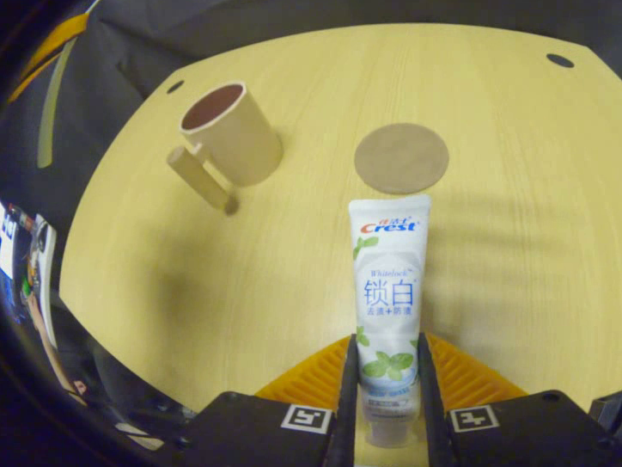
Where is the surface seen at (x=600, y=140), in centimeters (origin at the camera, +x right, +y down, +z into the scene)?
(31.3, -11.9, 16.2)

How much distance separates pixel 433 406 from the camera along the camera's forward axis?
73 millimetres

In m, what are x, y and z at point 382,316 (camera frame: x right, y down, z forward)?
(0.031, 0.044, 0.121)

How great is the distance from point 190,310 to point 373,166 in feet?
0.808

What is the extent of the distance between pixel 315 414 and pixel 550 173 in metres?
0.277

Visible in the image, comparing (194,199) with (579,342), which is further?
(194,199)

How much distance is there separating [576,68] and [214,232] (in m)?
0.603

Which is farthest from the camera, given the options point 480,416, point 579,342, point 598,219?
point 598,219

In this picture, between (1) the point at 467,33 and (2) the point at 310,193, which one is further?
(1) the point at 467,33

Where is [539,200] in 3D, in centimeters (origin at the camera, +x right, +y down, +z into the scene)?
(19.2, -3.0, 17.5)

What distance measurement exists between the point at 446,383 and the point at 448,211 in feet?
0.529

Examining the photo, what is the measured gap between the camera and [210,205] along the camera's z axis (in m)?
0.306

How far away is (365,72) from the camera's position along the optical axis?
32.3 cm

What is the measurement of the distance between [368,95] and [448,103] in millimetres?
98

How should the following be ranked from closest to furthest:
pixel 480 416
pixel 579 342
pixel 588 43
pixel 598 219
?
1. pixel 480 416
2. pixel 579 342
3. pixel 598 219
4. pixel 588 43

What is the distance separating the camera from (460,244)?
0.622ft

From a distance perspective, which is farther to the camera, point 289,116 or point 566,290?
point 289,116

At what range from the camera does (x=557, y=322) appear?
13.4 centimetres

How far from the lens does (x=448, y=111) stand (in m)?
0.247

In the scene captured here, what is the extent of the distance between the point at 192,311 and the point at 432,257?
23.8 centimetres

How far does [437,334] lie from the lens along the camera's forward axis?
171mm

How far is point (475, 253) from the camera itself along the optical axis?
182mm

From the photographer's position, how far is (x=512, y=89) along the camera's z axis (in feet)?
0.758
